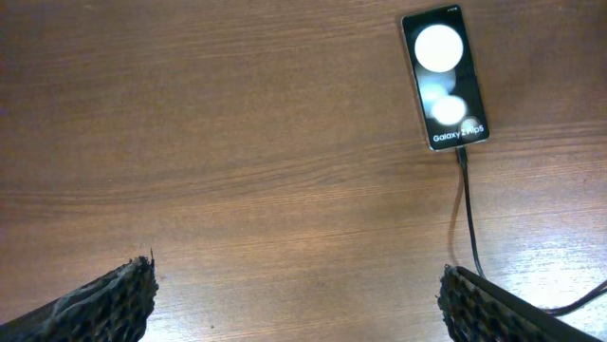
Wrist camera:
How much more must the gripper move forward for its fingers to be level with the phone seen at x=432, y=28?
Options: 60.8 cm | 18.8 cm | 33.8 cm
33.8 cm
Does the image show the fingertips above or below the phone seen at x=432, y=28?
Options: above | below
below
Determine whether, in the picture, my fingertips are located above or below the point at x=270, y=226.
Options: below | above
below
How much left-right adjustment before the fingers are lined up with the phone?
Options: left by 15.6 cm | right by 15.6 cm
right by 15.6 cm
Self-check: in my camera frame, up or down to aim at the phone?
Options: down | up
up
